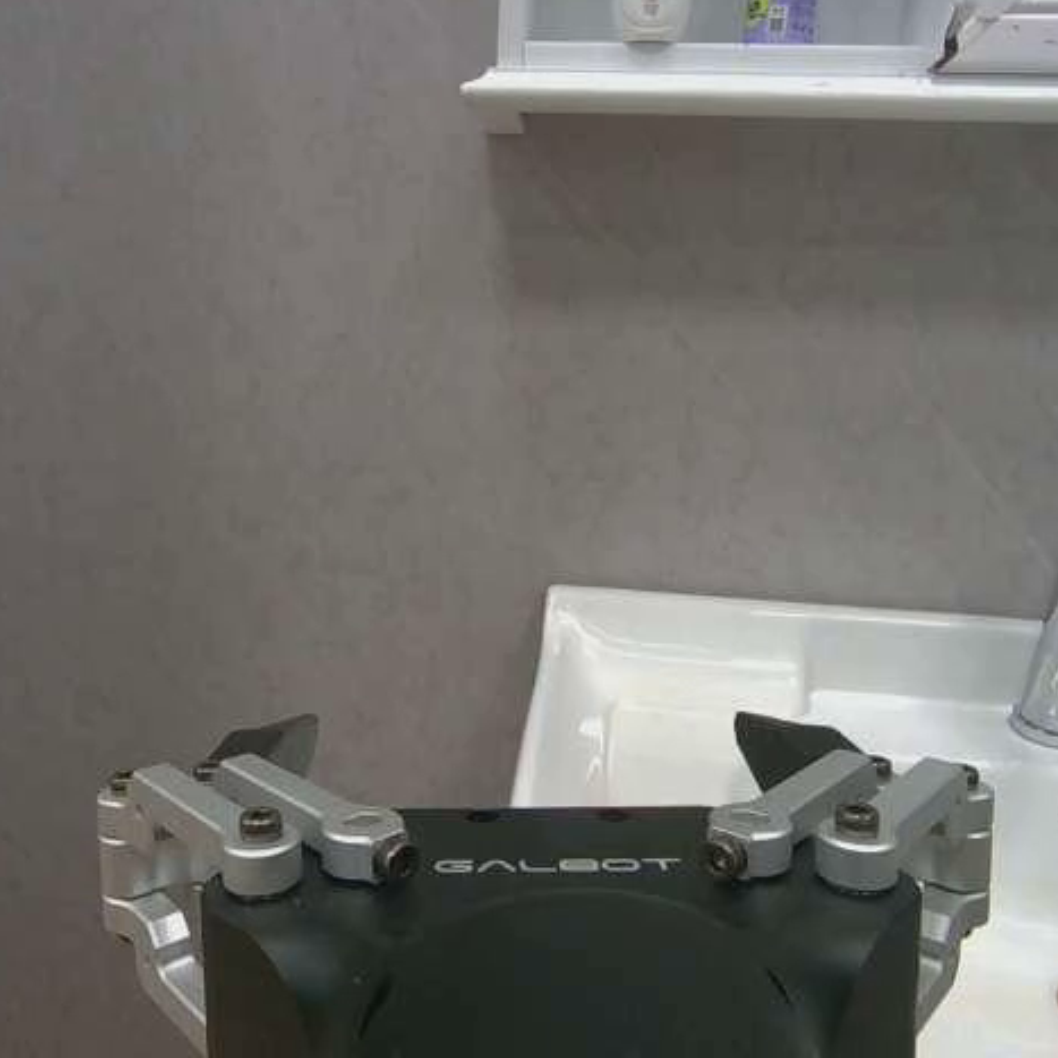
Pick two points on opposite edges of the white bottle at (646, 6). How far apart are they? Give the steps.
Physical size ≈ 4.8 cm
Edges: (615, 6), (689, 6)
Size in the image = 689 - 615 = 74 px
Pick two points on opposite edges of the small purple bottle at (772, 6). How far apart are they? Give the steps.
Physical size ≈ 4.4 cm
Edges: (748, 6), (816, 6)
Size in the image = 816 - 748 = 68 px
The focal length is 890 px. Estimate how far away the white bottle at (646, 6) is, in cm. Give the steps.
Depth = focal length · physical size / size in the image = 890 · 4.8 / 74 = 57.7 cm
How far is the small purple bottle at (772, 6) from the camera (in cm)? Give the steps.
Depth = focal length · physical size / size in the image = 890 · 4.4 / 68 = 57.6 cm
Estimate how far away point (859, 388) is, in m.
0.695
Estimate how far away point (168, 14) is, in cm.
67.7
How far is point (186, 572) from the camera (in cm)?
81.3
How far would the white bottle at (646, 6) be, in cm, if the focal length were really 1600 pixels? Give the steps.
Depth = focal length · physical size / size in the image = 1600 · 4.8 / 74 = 103.8 cm
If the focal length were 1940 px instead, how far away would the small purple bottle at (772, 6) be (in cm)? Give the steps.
Depth = focal length · physical size / size in the image = 1940 · 4.4 / 68 = 125.5 cm
